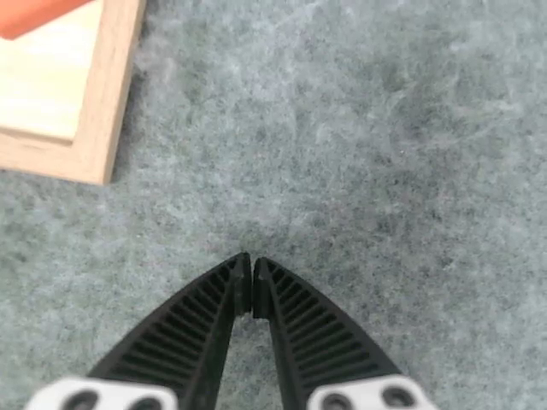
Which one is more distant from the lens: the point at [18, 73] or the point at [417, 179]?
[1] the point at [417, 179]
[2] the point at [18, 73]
1
